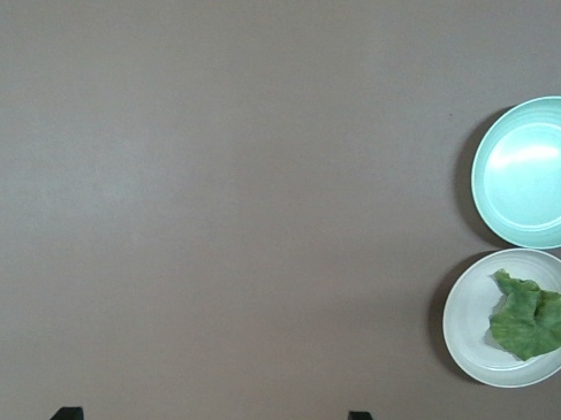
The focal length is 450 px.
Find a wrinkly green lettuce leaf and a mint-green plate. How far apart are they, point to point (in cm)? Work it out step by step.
Wrinkly green lettuce leaf: at (536, 318), depth: about 61.2 cm
Mint-green plate: at (541, 161), depth: about 59.6 cm
Difference in the image plane: about 21.3 cm
Depth difference = 61.2 - 59.6 = 1.6 cm
Distance = sqrt(difference in the image plane^2 + depth difference^2) = sqrt(21.3^2 + 1.6^2) = 21.4 cm
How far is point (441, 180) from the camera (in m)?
0.609
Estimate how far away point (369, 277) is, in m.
0.628
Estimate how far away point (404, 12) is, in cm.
58.0
